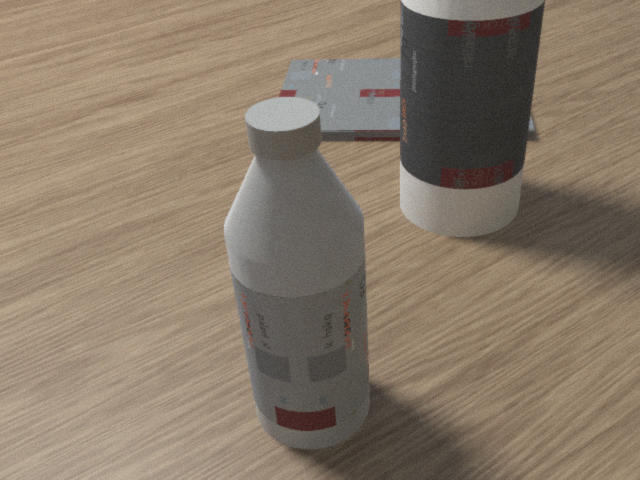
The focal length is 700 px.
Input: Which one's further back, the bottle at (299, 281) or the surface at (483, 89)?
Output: The surface at (483, 89)
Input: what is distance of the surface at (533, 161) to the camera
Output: 0.570 metres
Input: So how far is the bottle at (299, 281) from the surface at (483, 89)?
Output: 0.204 metres
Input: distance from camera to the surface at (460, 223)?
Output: 0.489 metres
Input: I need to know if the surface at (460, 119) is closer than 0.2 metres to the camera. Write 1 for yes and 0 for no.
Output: 0
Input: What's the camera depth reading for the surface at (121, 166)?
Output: 0.606 metres
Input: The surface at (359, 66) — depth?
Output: 0.718 metres
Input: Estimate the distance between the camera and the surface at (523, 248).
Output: 0.481 metres
